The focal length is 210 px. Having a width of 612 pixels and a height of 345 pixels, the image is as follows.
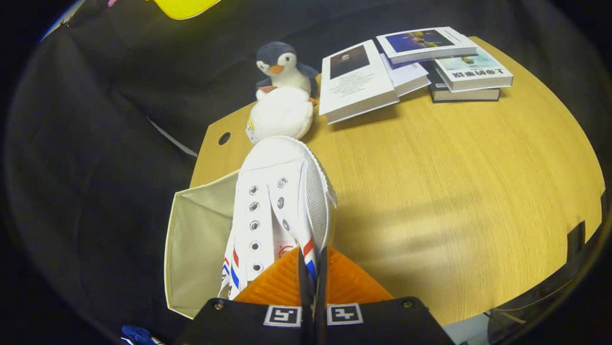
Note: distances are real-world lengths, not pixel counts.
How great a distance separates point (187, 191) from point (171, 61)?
2.125 ft

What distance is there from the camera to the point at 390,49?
0.405 metres

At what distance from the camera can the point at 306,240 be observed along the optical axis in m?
0.132

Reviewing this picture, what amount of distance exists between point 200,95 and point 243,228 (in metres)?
0.832

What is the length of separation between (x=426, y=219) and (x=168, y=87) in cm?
100.0

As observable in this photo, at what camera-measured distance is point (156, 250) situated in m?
0.710

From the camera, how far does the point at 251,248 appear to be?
0.468ft

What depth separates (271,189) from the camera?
16.3 centimetres

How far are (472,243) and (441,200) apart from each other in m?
0.103

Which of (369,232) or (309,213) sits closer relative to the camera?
(309,213)

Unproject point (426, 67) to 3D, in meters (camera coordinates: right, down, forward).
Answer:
(0.290, -0.290, 0.394)

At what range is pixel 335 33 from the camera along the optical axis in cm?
55.7

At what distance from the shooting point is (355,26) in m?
0.523

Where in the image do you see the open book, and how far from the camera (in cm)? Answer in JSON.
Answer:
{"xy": [355, 81], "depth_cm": 41.9}

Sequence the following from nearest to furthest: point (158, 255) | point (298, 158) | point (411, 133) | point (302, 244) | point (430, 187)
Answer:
point (302, 244)
point (298, 158)
point (430, 187)
point (411, 133)
point (158, 255)

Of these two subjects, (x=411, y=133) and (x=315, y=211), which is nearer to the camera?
(x=315, y=211)

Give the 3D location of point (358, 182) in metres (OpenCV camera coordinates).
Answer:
(0.101, 0.023, 0.395)

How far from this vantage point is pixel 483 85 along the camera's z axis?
0.941 ft
